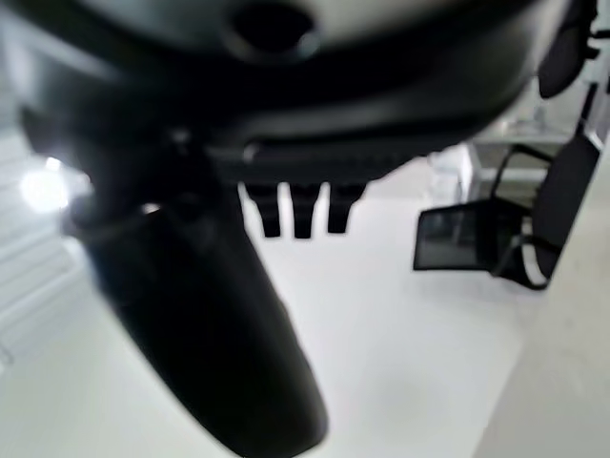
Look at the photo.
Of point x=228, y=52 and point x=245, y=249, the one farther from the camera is point x=245, y=249.
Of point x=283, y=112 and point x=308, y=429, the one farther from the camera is point x=308, y=429.
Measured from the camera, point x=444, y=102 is two inches away.
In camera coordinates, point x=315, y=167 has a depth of three inches.
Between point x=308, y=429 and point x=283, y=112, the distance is three inches.
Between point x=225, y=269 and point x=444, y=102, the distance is two inches.
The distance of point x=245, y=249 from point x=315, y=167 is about one inch.
